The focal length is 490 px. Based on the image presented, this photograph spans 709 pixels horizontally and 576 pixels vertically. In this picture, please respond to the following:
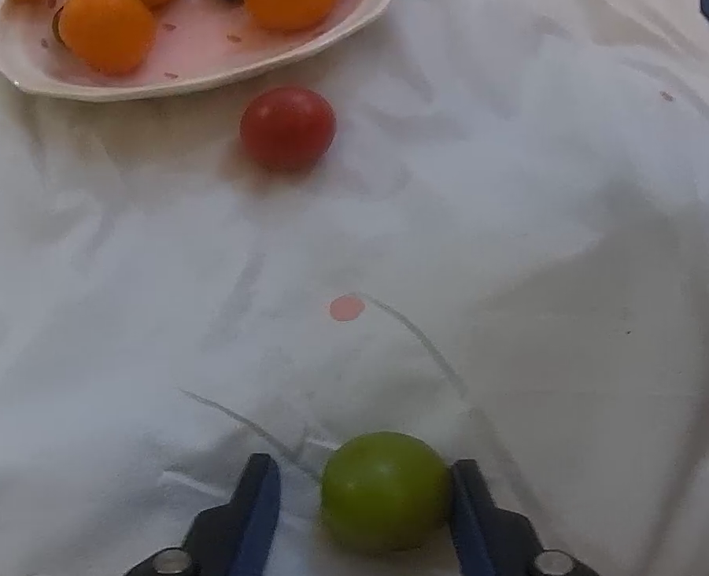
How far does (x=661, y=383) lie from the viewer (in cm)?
13.5

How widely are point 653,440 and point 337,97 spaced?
6.60 inches

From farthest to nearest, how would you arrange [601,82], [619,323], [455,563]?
1. [601,82]
2. [619,323]
3. [455,563]

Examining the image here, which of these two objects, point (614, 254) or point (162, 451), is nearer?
point (162, 451)

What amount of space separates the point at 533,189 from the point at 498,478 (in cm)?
10.2

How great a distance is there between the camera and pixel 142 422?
0.121 metres

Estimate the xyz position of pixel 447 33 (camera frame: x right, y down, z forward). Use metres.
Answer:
(0.042, -0.119, 0.199)

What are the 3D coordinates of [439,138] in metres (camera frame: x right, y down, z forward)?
(0.032, -0.057, 0.178)

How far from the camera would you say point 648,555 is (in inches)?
4.53

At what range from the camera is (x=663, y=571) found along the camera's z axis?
0.114 m

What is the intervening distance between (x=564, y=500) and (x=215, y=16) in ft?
0.799

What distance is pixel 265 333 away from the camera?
13.9cm

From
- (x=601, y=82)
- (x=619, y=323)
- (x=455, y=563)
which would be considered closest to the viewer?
(x=455, y=563)

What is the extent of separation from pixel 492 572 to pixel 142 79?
0.677 ft

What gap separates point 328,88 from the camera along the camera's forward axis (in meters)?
0.183

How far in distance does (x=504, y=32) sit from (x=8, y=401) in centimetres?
25.3

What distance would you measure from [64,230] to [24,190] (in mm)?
28

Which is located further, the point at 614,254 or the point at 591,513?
the point at 614,254

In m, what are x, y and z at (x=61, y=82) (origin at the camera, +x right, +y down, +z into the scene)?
(-0.117, -0.087, 0.158)

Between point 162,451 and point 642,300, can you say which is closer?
point 162,451

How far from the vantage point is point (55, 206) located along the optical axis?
0.487 feet

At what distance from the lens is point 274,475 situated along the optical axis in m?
0.111

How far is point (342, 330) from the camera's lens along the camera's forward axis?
14.1cm
